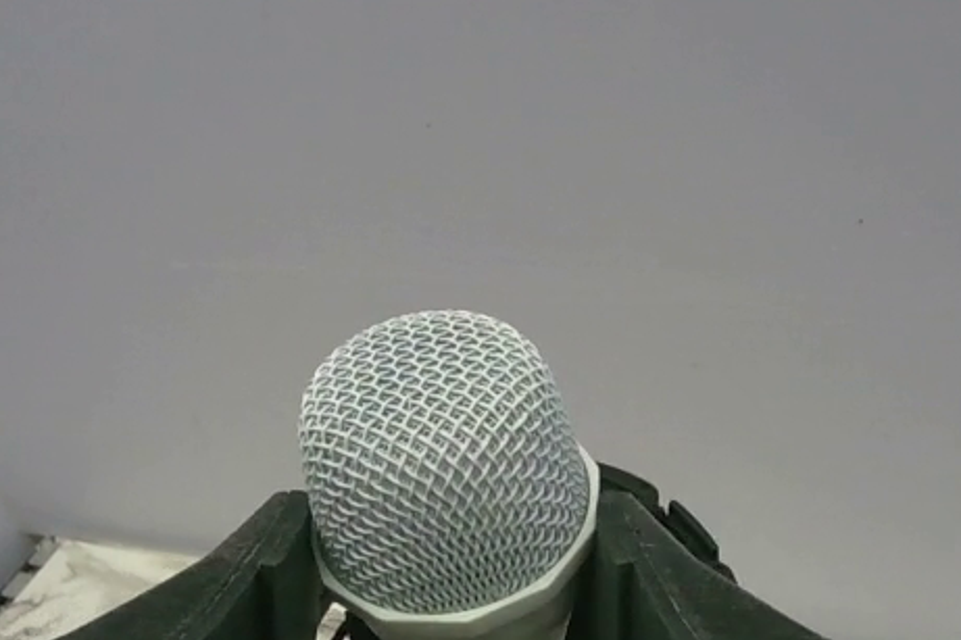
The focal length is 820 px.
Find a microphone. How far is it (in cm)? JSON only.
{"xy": [453, 484], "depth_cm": 11.6}
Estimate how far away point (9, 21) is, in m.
0.344
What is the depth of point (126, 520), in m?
0.587
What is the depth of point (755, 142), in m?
0.290
